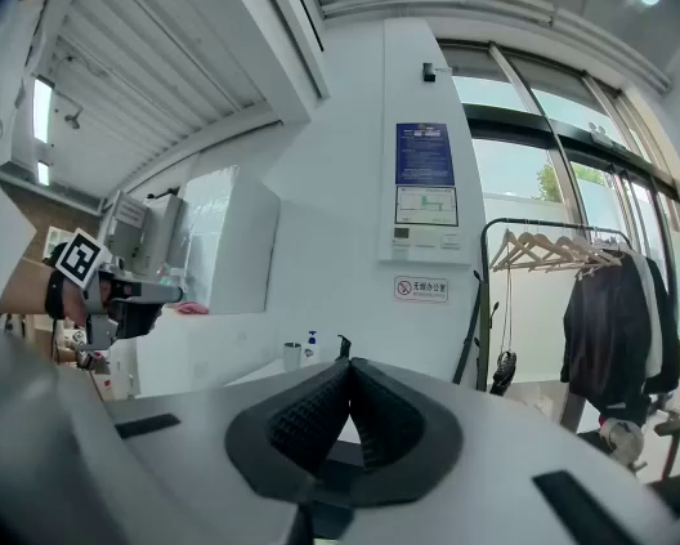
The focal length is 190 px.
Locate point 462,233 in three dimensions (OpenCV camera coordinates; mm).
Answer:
(568, -175, 788)

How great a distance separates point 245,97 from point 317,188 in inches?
49.75

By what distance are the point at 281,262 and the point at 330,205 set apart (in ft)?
1.379

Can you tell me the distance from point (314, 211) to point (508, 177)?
59.78 inches

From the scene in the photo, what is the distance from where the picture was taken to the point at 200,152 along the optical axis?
159.5 cm

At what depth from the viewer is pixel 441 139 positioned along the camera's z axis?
881 millimetres

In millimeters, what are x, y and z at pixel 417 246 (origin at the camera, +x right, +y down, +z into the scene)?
(356, -116, 839)

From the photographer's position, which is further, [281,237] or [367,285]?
[281,237]

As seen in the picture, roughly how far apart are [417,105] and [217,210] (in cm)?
135.4

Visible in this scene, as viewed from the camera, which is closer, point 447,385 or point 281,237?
point 447,385

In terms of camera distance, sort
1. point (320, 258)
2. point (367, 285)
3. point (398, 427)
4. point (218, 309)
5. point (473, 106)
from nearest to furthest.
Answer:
1. point (398, 427)
2. point (218, 309)
3. point (367, 285)
4. point (320, 258)
5. point (473, 106)

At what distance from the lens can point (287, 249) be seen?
1.078 m

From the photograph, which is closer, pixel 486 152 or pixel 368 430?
pixel 368 430

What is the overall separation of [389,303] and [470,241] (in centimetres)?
47.8

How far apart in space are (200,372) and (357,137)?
1444 mm

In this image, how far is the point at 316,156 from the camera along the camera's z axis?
3.706 ft

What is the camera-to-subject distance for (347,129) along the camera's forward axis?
3.606ft

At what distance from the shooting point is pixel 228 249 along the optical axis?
79.7 cm

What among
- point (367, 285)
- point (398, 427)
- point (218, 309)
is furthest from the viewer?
point (367, 285)

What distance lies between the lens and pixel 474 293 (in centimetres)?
77.6

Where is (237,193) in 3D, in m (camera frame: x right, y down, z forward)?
(-0.473, -0.354, 0.800)

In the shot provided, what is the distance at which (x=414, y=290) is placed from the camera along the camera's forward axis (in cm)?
86.2

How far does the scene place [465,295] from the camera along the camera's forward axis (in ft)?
2.585
